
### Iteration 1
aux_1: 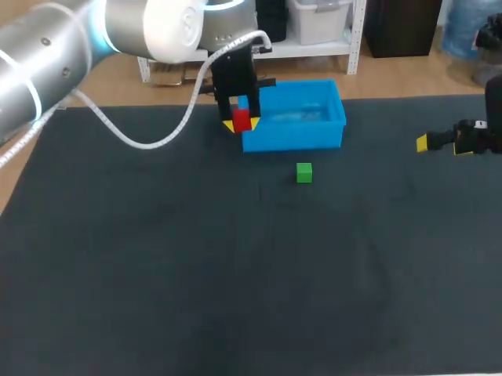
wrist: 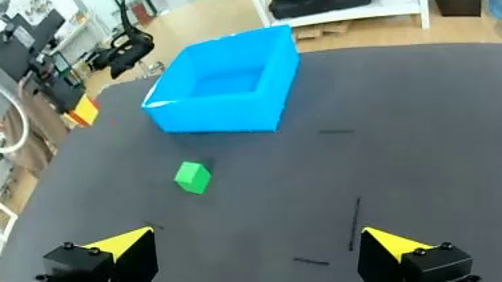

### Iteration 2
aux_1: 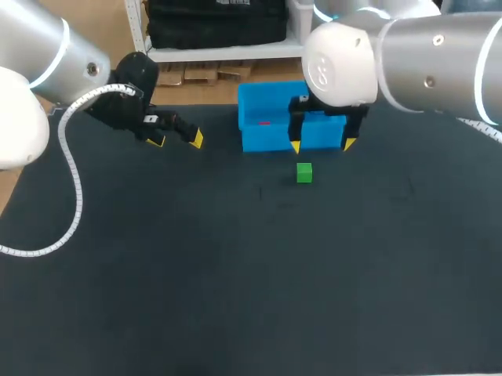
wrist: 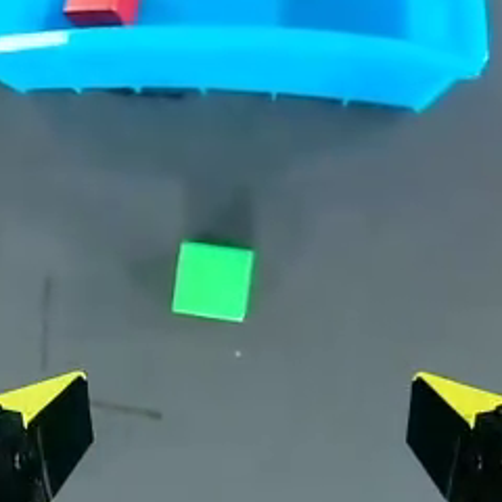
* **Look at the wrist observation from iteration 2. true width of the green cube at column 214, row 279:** 31 mm
